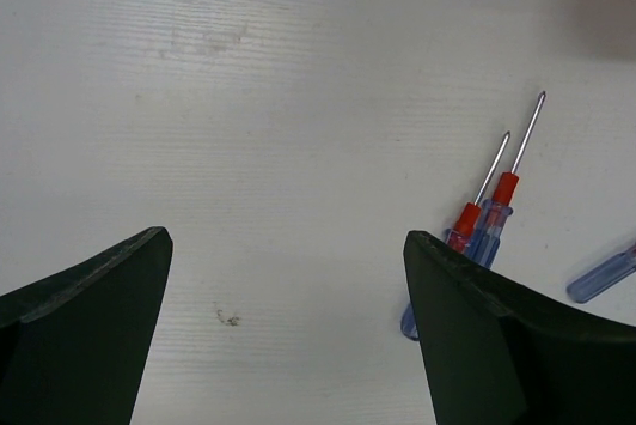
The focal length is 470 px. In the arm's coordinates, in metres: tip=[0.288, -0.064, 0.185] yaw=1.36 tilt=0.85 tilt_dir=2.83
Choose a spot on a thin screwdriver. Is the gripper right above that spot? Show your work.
Thin screwdriver: pixel (623, 265)
Where the gripper would land: (266, 200)
Offset right in the picture ~ 0.258 m
Offset up in the picture ~ -0.047 m
Picture right, in the arm's axes = (cos(yaw), sin(yaw)) = (cos(1.36), sin(1.36)) = (0.209, 0.978)
Picture up, in the arm's axes = (-sin(yaw), cos(yaw)) = (-0.978, 0.209)
Move = offset right * picture right + offset up * picture up = 0.258 * (0.209, 0.978) + (-0.047) * (-0.978, 0.209) = (0.100, 0.243) m
New position = tip + move = (0.288, -0.064) + (0.100, 0.243) = (0.388, 0.179) m
Length of the move = sqrt(0.100**2 + 0.243**2) = 0.263 m
Lined up (within 0.02 m)? 0.263 >= 0.02, so no
